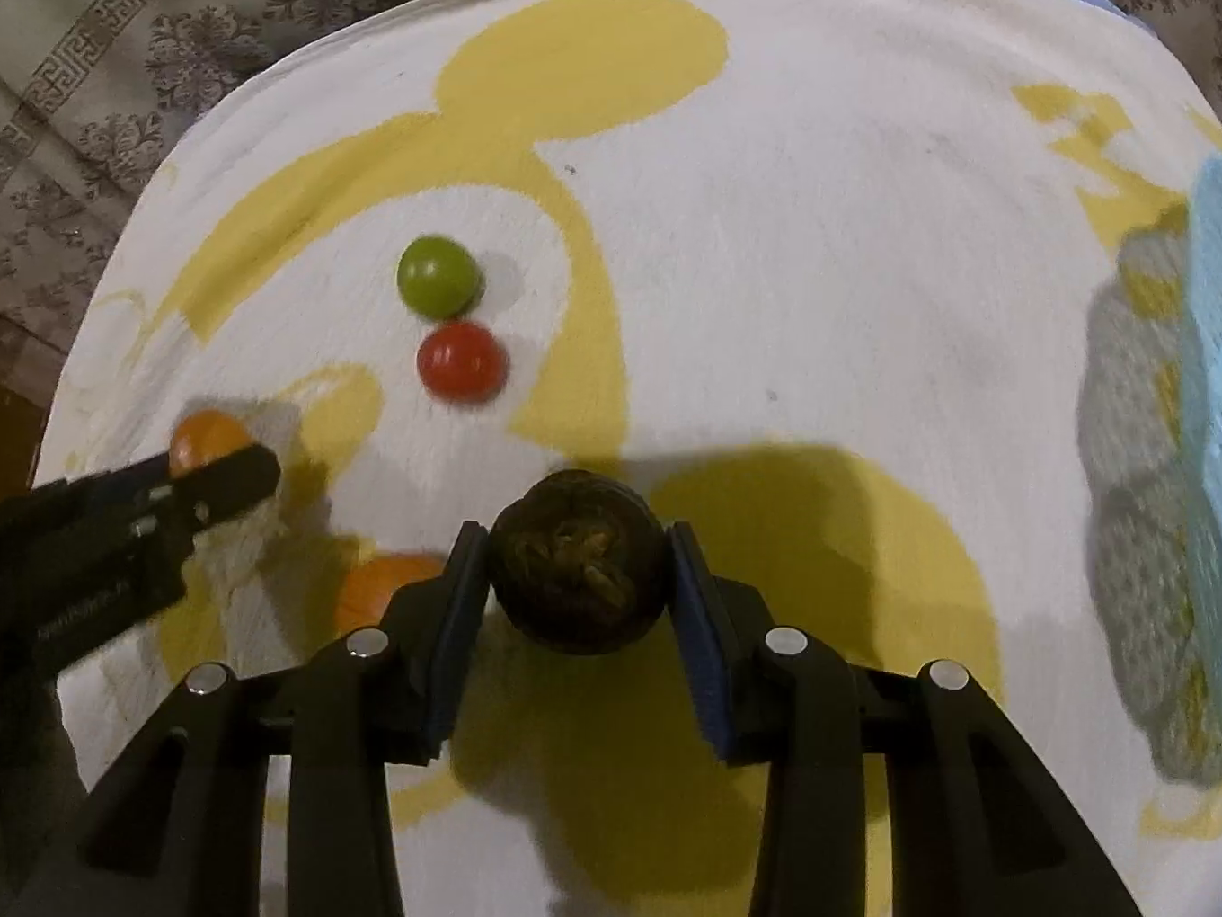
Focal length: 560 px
Hey, how wide's the dark brown wrinkled fruit at (575, 559)?
=> about 3.7cm
